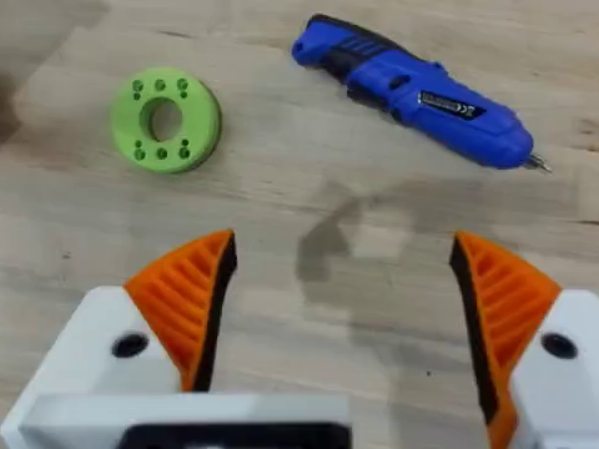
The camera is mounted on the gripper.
Quick one: depth of point <86, 24> in inches?
Answer: 16.6 in or so.
What's the range from the camera to point <100, 21> in inches?
Answer: Somewhere near 16.6 in.
How far into the scene is point <427, 384>, counting from the camera in inches?
Answer: Estimated at 15.7 in.
Check whether the distance from the camera to point <417, 54> exceeds 6.2 in.
Answer: yep
Estimate how far point <255, 81> lies from point <427, 384> in the physical scene. Answer in inches.
Answer: About 12.2 in.
